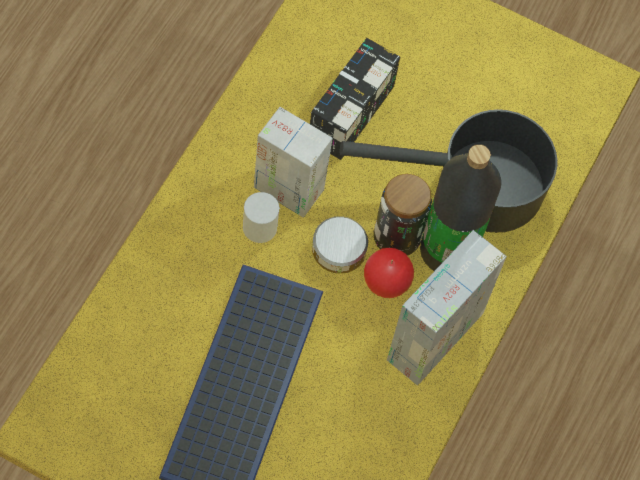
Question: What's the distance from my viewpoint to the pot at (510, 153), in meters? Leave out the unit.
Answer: 2.70

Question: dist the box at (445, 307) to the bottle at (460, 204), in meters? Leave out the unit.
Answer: 0.15

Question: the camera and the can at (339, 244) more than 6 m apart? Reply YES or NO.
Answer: NO.

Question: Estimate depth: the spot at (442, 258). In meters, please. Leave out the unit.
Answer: 2.56

